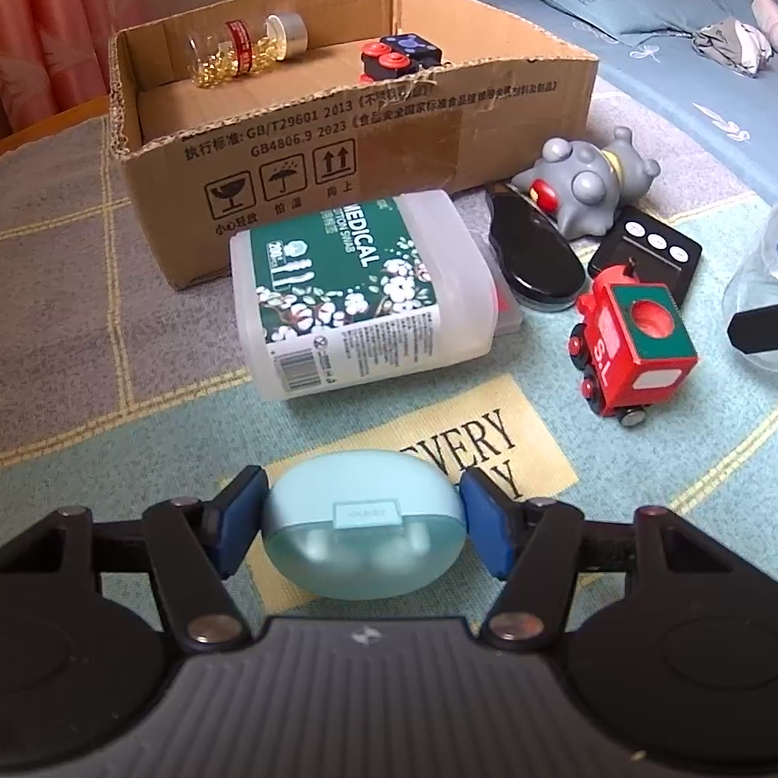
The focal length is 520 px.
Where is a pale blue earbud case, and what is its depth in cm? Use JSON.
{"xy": [363, 523], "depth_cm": 12.5}
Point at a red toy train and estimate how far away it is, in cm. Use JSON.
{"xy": [630, 341], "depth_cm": 15.2}
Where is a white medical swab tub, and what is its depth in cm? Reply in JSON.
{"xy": [363, 296], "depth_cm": 15.7}
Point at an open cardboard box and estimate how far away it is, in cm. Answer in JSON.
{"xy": [343, 133], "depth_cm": 20.4}
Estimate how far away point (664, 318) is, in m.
0.158
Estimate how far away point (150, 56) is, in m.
0.330
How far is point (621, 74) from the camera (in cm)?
67.6
